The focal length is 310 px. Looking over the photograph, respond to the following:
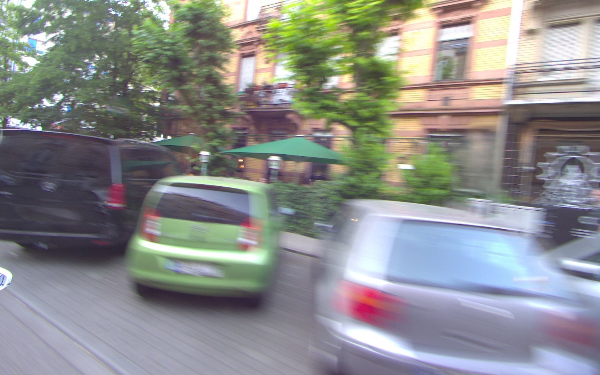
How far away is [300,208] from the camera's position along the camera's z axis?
8.90 m

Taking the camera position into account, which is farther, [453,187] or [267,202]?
[453,187]

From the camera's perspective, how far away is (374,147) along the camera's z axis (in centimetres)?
788

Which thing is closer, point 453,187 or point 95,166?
point 95,166

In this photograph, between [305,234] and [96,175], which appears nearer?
[96,175]

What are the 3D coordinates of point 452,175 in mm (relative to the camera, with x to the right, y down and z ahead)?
(3242, -418, 6611)

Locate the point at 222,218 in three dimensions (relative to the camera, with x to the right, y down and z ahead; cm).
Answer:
(-87, 24, 339)

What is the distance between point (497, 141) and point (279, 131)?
8771mm

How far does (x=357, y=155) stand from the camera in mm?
7629

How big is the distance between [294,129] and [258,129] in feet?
6.72

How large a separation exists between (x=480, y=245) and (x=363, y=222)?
0.84m

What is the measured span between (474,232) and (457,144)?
30.9ft

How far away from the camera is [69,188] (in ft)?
14.3

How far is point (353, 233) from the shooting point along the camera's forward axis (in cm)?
268

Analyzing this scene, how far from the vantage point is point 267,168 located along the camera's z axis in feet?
48.7

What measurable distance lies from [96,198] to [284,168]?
10.1 metres

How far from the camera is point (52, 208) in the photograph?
171 inches

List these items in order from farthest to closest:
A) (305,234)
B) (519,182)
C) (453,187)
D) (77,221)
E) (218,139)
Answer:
(218,139)
(519,182)
(305,234)
(453,187)
(77,221)

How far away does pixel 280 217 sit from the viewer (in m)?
5.29

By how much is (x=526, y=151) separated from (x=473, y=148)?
145cm

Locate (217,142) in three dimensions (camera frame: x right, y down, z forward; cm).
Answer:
(-326, -203, 1208)

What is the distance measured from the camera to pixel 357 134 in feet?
29.9

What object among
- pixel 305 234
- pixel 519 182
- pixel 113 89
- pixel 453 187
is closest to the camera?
pixel 453 187
